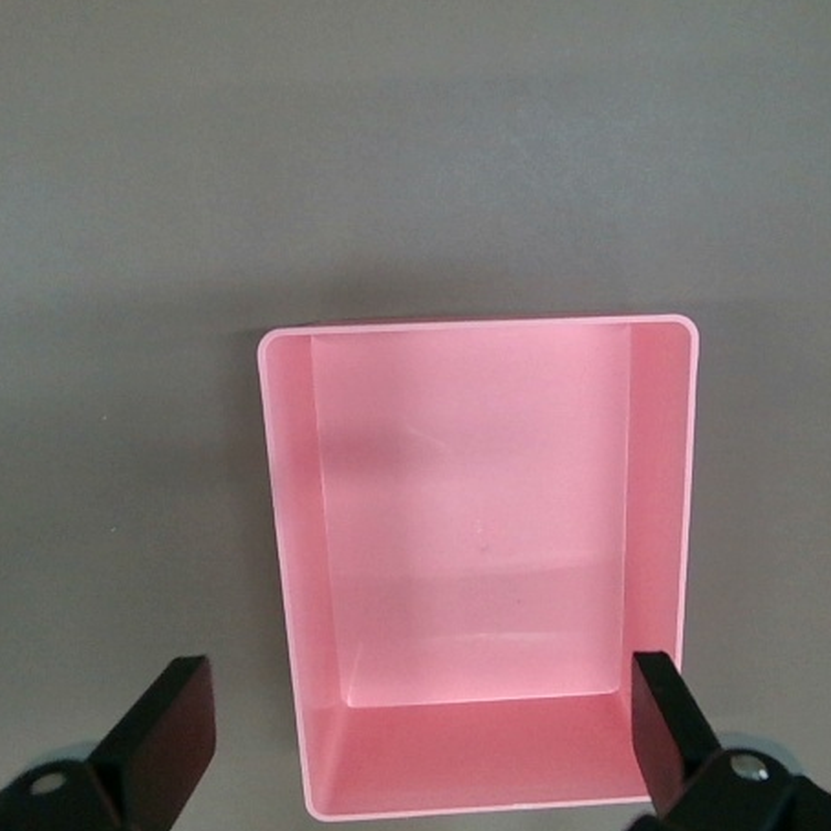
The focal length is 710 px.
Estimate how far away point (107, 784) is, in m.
0.11
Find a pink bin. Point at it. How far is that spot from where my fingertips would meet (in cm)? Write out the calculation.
Where the fingertips would meet: pixel (422, 665), depth ≈ 16.4 cm
Pink bin: pixel (478, 478), depth ≈ 50.7 cm
Forward = object depth − fingertip depth = 50.7 − 16.4 = 34.3 cm
Right of the fingertips ≈ 1.8 cm
Down from the fingertips ≈ -0.9 cm
Distance = √(forward² + right² + down²) = √(34.3² + 1.8² + (-0.9)²) = 34.4 cm
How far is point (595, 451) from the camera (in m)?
0.51
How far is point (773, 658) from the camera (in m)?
0.55
